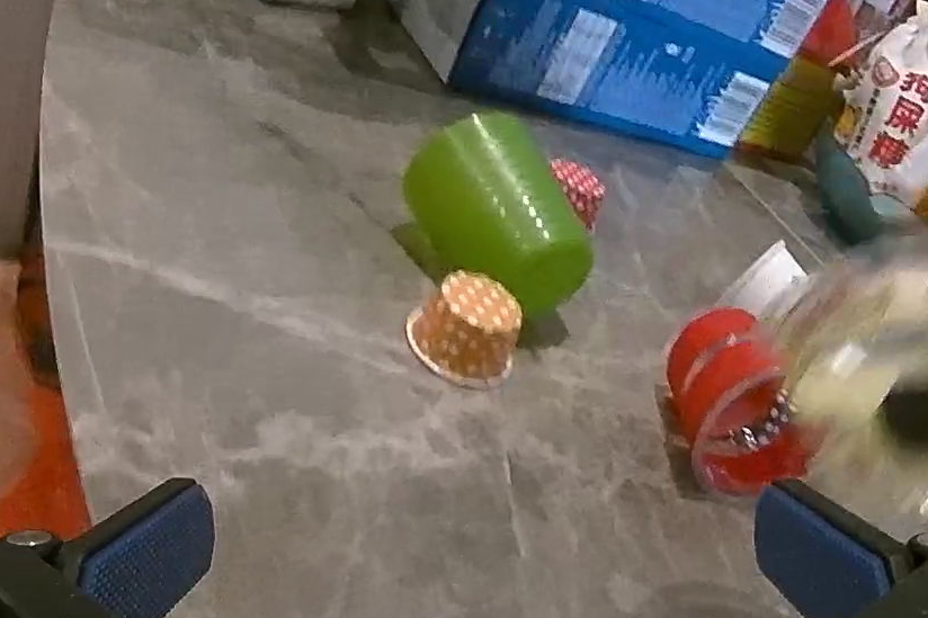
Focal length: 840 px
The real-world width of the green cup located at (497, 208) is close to 6.8 cm.
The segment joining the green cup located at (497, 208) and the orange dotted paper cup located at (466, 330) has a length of 6.6 cm.
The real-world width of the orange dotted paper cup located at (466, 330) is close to 4.5 cm.
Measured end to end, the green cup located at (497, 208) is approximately 10.4 cm.
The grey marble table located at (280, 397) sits 30.3 cm from the camera.
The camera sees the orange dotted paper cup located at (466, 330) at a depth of 34.4 cm.
